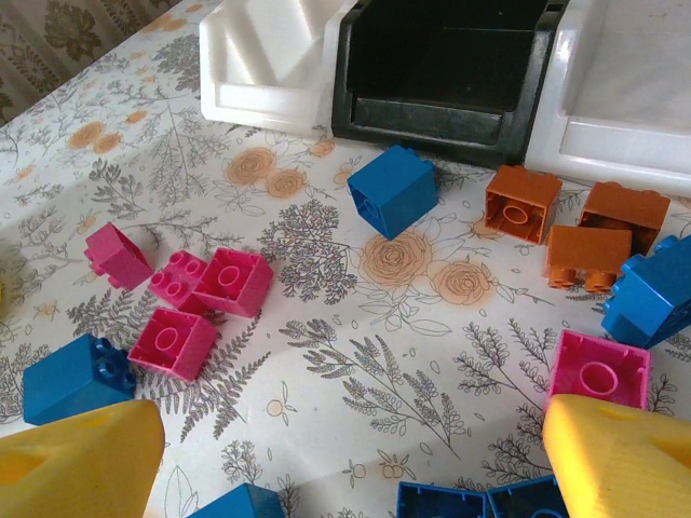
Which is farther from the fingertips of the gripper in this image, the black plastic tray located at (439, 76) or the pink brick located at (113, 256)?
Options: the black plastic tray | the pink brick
the black plastic tray
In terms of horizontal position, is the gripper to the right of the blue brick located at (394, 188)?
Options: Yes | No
No
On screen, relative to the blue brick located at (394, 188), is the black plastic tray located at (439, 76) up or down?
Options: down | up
up
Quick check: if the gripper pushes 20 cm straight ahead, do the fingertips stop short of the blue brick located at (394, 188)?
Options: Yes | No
No
